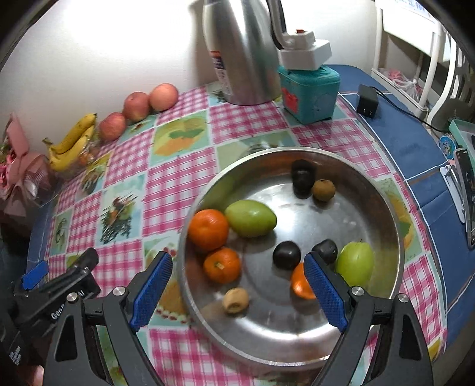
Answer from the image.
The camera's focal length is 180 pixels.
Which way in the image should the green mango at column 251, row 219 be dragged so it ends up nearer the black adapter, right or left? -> right
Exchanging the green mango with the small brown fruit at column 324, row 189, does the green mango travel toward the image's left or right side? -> right
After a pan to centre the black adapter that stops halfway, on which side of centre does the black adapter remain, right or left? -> right
